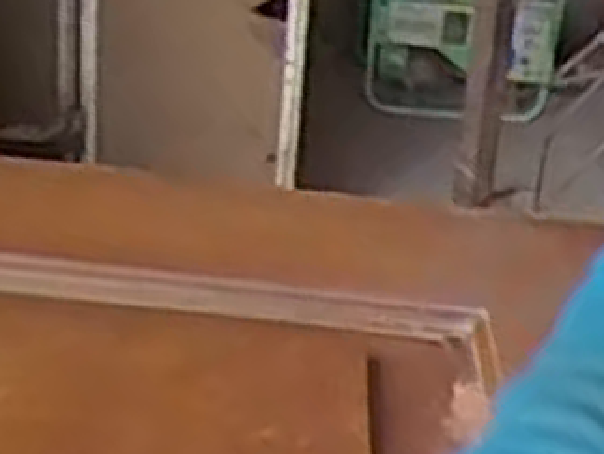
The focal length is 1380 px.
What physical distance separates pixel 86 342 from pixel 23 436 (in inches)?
3.04

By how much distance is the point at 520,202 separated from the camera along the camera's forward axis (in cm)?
201.8

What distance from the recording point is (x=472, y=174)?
72.97 inches

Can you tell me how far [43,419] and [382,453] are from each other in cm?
13.5

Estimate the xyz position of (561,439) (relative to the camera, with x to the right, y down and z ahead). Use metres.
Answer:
(0.049, 0.040, 0.260)

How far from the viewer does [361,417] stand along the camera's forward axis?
0.556m

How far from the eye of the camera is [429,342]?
64.9 centimetres

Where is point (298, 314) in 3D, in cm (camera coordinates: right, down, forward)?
(-0.2, 4.1, 65.2)

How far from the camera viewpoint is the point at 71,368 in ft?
1.861

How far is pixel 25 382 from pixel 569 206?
1636mm

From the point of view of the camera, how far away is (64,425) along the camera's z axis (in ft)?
1.742

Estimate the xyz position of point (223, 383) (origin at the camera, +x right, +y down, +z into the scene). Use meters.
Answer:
(-0.032, 0.064, 0.567)

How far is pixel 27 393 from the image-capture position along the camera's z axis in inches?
21.59

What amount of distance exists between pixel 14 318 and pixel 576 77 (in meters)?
1.640

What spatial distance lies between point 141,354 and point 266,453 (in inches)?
3.35

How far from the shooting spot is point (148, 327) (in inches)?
24.23

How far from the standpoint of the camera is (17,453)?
1.687ft

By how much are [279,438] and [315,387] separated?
42 mm
